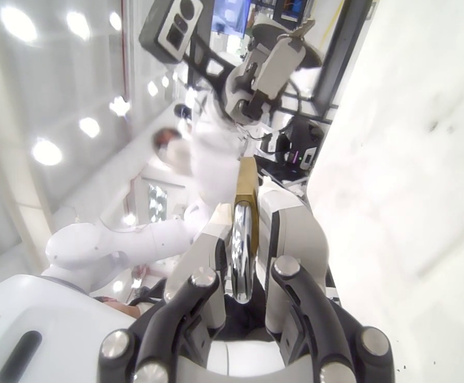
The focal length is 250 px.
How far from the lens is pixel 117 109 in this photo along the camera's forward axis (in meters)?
5.244

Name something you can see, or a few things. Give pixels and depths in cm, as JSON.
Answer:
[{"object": "steel shackle", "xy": [239, 251], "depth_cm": 11.1}]

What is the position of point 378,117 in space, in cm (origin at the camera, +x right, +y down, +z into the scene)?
(21.2, -10.8, 34.9)

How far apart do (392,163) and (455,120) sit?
90mm

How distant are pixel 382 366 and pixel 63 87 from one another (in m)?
5.060

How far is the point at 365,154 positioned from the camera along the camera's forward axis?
1.193ft

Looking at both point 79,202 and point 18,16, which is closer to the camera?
point 18,16

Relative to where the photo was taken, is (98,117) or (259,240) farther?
(98,117)

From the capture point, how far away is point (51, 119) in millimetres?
4012

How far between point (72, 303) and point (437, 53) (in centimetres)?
56.7

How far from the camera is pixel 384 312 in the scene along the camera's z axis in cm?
24.5

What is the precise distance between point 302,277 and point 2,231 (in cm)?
534.3

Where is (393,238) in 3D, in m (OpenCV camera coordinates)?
(0.181, 0.052, 0.259)

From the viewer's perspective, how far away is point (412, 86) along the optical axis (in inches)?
11.14

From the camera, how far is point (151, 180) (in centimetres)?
588.3

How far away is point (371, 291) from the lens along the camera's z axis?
0.905 feet

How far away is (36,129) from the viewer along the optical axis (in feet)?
12.535

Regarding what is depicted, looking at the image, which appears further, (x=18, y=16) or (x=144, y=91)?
(x=144, y=91)
